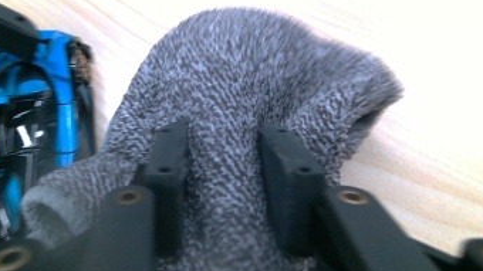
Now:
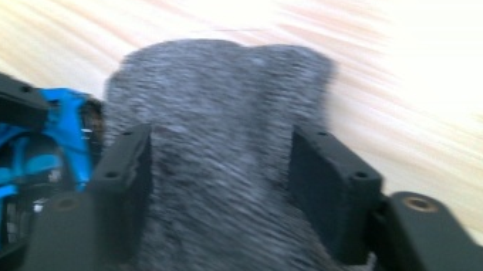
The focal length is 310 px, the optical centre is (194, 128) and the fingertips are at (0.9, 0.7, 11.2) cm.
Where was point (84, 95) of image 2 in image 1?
[72, 36]
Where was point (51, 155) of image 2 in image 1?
[40, 80]
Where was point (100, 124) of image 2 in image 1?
[86, 64]
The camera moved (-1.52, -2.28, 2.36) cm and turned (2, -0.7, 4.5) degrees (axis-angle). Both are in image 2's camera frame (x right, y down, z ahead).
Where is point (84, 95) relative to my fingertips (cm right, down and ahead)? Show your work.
Match in image 1: (72, 36)
Lens distortion: small
With the camera's turn undone = (72, 36) rotated by (-2, 0.7, -4.5) degrees = (71, 58)
Disparity in y = 58 - 95 = -37 px
Pixels from centre = 58 - 128 = -70 px
Depth = (focal length * move down - pixels from centre * move ahead) / disparity = (310 * (-2.28) - (-70) * 2.36) / (-37) = (-706.8 - (-165.2)) / (-37) = -541.6 / (-37) = 14.6 cm
Right of the camera = (x - centre x) * depth / focal length = (84 - 194) * 14.6 / 310 = -5.2 cm
Down from the camera = (y - centre y) * depth / focal length = (95 - 128) * 14.6 / 310 = -1.6 cm
Offset = (right, down, depth) - fingertips = (-5.2, -1.6, 14.6) - (0.9, 0.7, 11.2) = (-6.1, -2.3, 3.4) cm
Would closing now pinch that exact spot? no
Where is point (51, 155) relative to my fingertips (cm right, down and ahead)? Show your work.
Match in image 1: (40, 80)
Lens distortion: small
With the camera's turn undone = (40, 80) rotated by (-2, 0.7, -4.5) degrees = (42, 103)
Disparity in y = 103 - 155 = -52 px
Pixels from centre = 103 - 128 = -25 px
Depth = (focal length * move down - pixels from centre * move ahead) / disparity = (310 * (-2.28) - (-25) * 2.36) / (-52) = (-706.8 - (-59)) / (-52) = -647.8 / (-52) = 12.5 cm
Right of the camera = (x - centre x) * depth / focal length = (51 - 194) * 12.5 / 310 = -5.8 cm
Down from the camera = (y - centre y) * depth / focal length = (155 - 128) * 12.5 / 310 = 1.1 cm
Offset = (right, down, depth) - fingertips = (-5.8, 1.1, 12.5) - (0.9, 0.7, 11.2) = (-6.7, 0.4, 1.3) cm
Would closing now pinch that exact spot? no
